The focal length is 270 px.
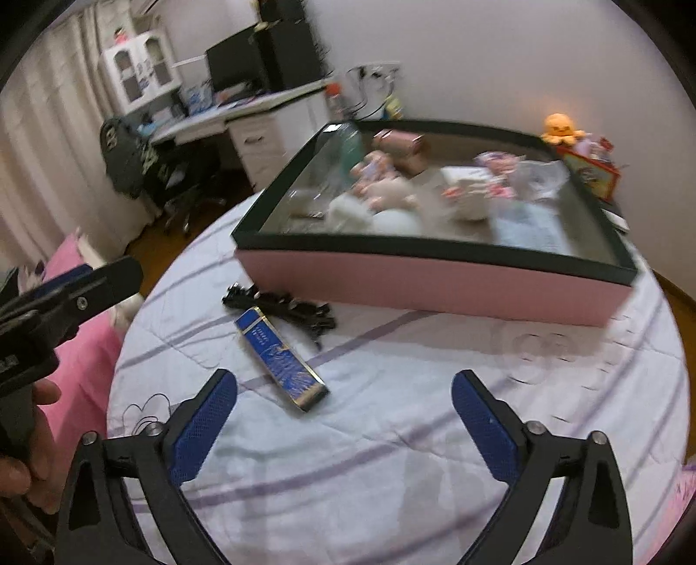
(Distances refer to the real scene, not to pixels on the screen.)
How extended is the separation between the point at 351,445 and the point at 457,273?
0.107 m

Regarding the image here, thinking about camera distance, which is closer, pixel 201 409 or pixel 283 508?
pixel 201 409

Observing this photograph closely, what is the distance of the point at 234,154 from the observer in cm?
190.3

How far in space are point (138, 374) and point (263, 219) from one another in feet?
0.546

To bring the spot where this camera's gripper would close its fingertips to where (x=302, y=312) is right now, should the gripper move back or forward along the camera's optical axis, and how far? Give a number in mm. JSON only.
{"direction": "forward", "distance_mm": 44}

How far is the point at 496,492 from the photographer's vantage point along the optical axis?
9.3cm

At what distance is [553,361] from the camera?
0.127 m

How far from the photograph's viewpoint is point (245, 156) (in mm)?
1100

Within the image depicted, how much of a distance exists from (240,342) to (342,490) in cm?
11.6

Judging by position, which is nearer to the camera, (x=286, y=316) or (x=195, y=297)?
(x=286, y=316)

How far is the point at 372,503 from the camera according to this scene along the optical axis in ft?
0.339

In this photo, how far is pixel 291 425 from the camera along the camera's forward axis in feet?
0.446

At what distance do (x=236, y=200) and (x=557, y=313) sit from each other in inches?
79.92

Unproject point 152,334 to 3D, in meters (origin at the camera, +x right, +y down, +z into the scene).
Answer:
(-0.167, 0.032, 0.193)

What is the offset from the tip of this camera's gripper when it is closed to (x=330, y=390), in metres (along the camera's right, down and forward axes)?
(-0.008, 0.016, 0.017)

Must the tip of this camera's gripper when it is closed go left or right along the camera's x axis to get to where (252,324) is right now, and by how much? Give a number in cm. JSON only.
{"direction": "left", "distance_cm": 5.9}

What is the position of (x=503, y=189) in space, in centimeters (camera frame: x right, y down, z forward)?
(13.1, -8.9, 17.8)

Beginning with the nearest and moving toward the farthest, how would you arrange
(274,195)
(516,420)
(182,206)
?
(516,420)
(274,195)
(182,206)

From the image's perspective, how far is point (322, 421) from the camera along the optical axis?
0.444ft

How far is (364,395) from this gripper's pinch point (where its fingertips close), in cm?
2.4

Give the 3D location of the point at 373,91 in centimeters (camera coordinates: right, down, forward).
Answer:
(15.5, -104.2, 104.7)

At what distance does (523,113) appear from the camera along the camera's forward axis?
0.774 m

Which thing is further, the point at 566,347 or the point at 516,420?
the point at 566,347

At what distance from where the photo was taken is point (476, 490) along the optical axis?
9.7cm

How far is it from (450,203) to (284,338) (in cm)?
19.1

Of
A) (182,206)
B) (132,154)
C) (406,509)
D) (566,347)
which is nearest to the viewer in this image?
(406,509)

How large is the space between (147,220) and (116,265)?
2577 millimetres
